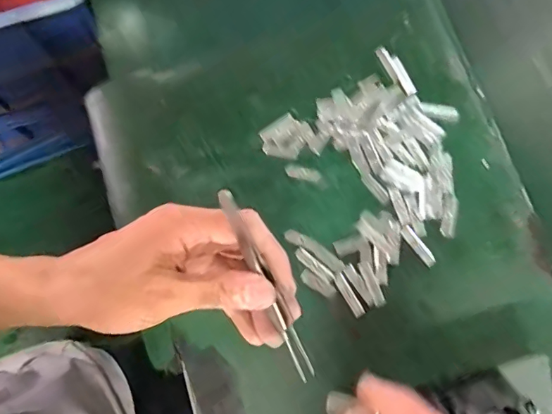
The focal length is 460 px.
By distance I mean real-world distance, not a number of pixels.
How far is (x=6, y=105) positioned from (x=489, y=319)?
2.485 feet

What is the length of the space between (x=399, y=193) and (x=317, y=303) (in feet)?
0.341

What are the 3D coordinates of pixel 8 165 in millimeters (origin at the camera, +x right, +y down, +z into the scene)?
(-634, -98, 1062)

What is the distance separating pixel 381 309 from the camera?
1.086 feet

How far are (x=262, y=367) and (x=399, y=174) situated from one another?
17.6 cm

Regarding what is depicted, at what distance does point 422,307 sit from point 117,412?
0.939ft

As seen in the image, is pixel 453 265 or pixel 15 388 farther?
pixel 15 388

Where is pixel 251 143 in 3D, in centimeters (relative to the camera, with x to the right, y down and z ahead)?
(-1.9, -5.1, 36.3)

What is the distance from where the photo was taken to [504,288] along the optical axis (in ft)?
1.089

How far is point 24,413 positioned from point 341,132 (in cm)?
34.7

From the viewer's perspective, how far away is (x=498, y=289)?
33.2cm

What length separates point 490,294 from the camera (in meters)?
0.331

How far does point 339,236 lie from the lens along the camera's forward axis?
0.343 metres

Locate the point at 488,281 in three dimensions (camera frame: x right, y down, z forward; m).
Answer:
(0.153, 0.054, 0.333)

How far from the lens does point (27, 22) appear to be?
55.4 centimetres

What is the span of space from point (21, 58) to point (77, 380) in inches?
18.02

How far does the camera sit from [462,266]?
338 mm

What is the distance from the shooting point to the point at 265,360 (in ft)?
1.055

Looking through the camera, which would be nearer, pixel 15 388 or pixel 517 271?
pixel 517 271

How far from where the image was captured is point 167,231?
252mm
